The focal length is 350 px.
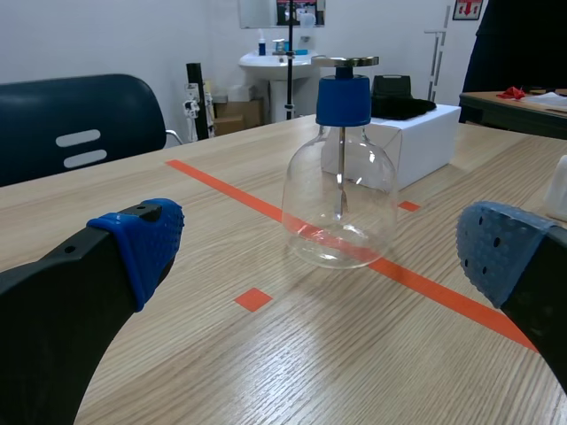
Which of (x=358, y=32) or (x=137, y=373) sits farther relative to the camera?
(x=358, y=32)

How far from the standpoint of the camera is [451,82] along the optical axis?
91.17 inches

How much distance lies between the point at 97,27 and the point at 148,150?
5.048 ft

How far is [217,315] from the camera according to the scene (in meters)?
0.293

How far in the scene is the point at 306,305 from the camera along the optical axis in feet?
0.989

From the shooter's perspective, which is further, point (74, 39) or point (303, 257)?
point (74, 39)

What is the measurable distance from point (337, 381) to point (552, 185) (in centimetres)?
36.3

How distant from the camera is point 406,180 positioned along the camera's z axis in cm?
49.2

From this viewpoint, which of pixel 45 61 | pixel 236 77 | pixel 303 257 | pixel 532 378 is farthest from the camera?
pixel 236 77

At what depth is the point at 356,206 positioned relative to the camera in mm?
294

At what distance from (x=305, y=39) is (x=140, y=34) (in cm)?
110.1

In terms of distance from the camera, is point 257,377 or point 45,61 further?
point 45,61

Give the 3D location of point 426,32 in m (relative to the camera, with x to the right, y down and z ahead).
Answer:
(0.908, -1.212, 2.238)

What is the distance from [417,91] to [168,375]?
2.625 m

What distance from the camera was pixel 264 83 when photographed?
8.781ft

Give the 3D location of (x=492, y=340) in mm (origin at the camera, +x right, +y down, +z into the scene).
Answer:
(157, 93, 263)

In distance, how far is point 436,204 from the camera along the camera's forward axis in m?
0.460

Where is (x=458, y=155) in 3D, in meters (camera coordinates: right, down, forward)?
(0.314, -0.116, 0.632)

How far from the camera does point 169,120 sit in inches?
97.09

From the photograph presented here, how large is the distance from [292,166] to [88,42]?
224.0cm

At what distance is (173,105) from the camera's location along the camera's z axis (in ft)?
7.990

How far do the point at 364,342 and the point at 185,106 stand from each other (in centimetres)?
176.9

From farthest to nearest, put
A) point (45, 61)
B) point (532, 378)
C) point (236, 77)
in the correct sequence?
point (236, 77) > point (45, 61) > point (532, 378)
